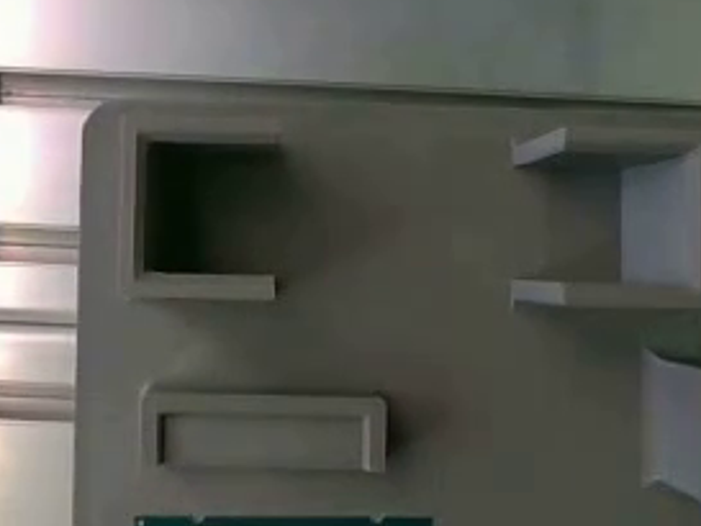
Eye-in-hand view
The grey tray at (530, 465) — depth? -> ~26.0 centimeters
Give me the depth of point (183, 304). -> ~24.9 centimeters
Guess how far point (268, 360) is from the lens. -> ~25.2 centimeters
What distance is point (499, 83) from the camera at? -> ~26.3 centimeters
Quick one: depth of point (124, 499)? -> ~24.8 centimeters
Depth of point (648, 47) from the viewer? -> ~26.7 centimeters
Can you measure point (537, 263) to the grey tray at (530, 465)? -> ~5.0 centimeters
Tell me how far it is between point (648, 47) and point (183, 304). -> ~13.6 centimeters
